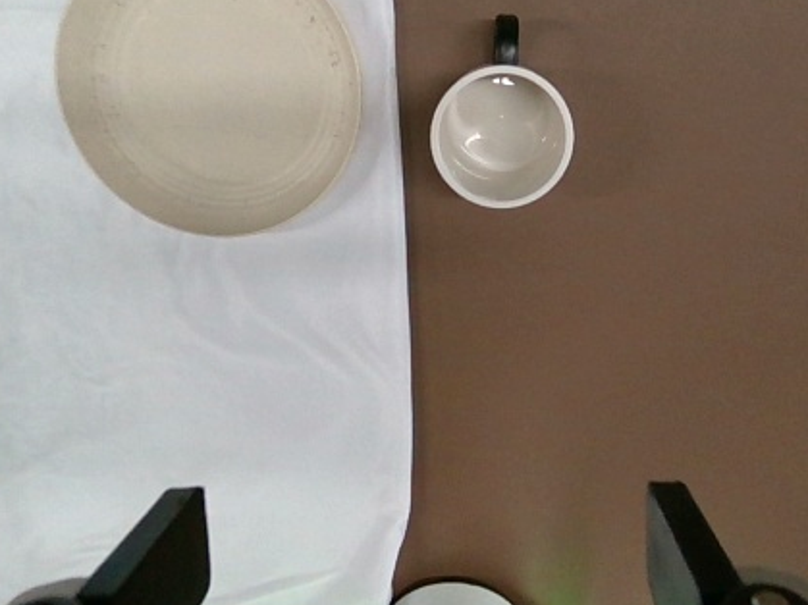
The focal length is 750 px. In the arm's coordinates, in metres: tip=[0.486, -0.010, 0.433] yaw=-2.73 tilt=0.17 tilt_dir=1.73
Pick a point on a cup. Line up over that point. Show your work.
Cup: pixel (504, 128)
Spot straight below the gripper: (481, 147)
Error right in the image ≈ 0.018 m
Error up in the image ≈ 0.015 m
Image right, in the arm's axes = (cos(yaw), sin(yaw)) = (cos(-2.73), sin(-2.73)) = (-0.916, -0.400)
Image up, in the arm's axes = (-sin(yaw), cos(yaw)) = (0.400, -0.916)
Move = error right · image right + error up · image up = 0.018 · (-0.916, -0.400) + 0.015 · (0.400, -0.916) = (-0.010, -0.021) m
New position = tip + move = (0.486, -0.010) + (-0.010, -0.021) = (0.476, -0.031) m
Distance to move = √((-0.010)² + (-0.021)²) = 0.023 m
Lined up before moving (within 0.02 m)? 0.023 ≥ 0.02, so no
